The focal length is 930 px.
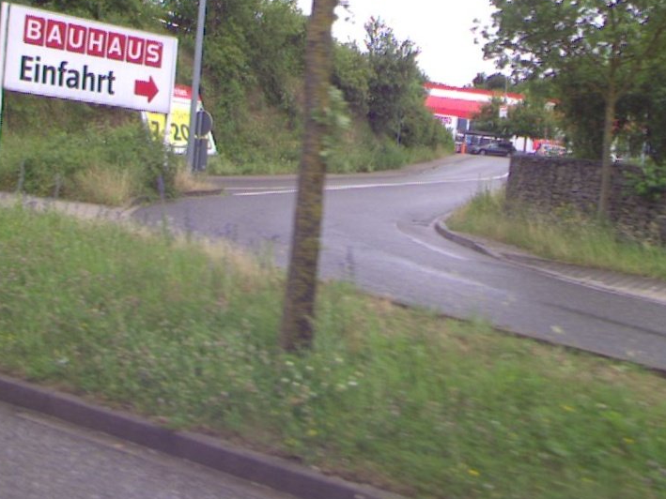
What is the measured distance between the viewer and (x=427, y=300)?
8.33 m

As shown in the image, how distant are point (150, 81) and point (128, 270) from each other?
1090 centimetres

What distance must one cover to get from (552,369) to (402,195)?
2090 centimetres

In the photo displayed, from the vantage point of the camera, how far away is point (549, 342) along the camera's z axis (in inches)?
245

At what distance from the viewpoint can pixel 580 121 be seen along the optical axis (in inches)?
683

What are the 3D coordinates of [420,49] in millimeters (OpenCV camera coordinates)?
(4419, -9861, 47085)

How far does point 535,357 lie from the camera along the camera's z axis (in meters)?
6.01

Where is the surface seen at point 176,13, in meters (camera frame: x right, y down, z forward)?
(-5.94, -8.59, 34.40)

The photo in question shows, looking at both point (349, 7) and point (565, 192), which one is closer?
point (349, 7)

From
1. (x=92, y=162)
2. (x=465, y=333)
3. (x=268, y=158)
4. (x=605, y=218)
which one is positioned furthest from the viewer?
(x=268, y=158)

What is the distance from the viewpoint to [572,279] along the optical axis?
39.1 feet

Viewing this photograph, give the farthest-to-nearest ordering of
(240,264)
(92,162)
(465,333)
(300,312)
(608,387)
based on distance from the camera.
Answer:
(92,162), (240,264), (465,333), (300,312), (608,387)

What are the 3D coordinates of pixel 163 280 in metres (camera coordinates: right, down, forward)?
(-1.35, 0.24, 7.36)

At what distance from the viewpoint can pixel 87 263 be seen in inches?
314

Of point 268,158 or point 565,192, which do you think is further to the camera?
point 268,158

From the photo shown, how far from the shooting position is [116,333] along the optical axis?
6.51 meters

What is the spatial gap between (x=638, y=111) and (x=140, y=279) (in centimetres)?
1160

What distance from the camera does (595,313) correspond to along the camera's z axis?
29.0 ft

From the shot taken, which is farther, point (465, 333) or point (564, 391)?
point (465, 333)

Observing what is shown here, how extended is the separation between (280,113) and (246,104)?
9.35 ft

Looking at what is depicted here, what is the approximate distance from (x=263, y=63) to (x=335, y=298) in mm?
30317

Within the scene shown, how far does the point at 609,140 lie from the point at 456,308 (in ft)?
24.9

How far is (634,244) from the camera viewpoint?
14197 mm
